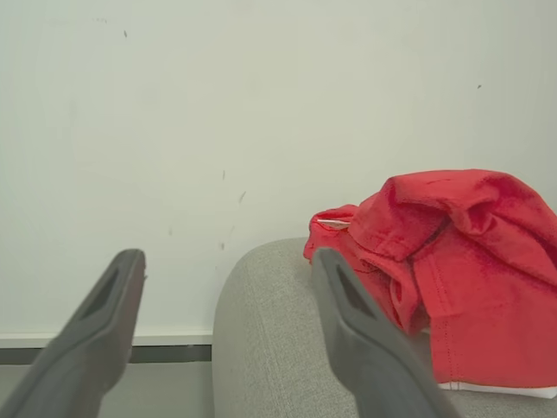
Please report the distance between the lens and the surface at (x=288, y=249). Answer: About 56.8 centimeters
